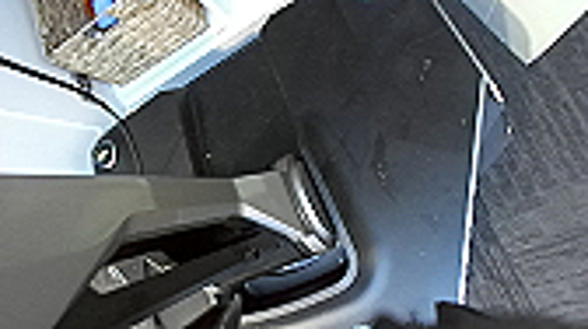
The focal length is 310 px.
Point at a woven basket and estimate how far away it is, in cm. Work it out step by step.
Pixel: (110, 54)
Opposite edges: (47, 42), (183, 42)
Size in the image = 183 − 47 = 136 px
Actual size ≈ 31.1 cm
Depth = focal length × actual size / size in the image = 310 × 31.1 / 136 = 70.9 cm
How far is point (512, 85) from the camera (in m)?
0.591
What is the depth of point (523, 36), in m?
0.495
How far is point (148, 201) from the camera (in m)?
0.176
